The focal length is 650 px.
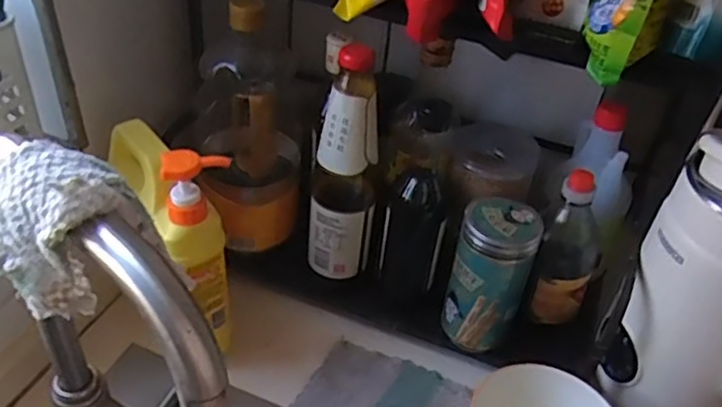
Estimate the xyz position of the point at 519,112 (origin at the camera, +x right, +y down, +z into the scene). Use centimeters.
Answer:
(18.2, -10.4, 74.2)

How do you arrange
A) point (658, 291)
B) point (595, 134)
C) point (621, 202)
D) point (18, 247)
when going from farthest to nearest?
point (621, 202)
point (595, 134)
point (658, 291)
point (18, 247)

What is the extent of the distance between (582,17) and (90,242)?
1.415 ft

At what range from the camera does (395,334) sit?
28.04 inches

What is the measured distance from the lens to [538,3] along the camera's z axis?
55.2cm

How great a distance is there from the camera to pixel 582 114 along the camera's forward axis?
694 millimetres

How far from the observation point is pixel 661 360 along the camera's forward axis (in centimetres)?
59.8

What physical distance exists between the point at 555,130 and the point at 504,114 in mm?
61

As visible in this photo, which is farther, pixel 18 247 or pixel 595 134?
pixel 595 134

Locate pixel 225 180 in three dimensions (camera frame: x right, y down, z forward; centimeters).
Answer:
(-14.0, -2.3, 66.4)

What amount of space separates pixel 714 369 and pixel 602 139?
0.780ft

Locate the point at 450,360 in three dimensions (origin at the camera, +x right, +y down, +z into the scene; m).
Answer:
(0.096, 0.170, 0.698)

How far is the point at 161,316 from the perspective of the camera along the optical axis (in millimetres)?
282

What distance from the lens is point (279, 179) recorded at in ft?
2.303

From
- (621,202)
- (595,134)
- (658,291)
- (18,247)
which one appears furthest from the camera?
(621,202)

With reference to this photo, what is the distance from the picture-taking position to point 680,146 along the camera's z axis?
0.719m

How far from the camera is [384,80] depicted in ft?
2.518

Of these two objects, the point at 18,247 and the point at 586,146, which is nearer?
the point at 18,247

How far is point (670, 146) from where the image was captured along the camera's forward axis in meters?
0.724

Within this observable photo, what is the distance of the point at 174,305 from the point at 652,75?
1.374 ft

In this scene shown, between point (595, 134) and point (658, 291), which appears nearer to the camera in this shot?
point (658, 291)

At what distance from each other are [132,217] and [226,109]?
0.318 metres

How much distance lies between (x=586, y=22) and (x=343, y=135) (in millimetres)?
230
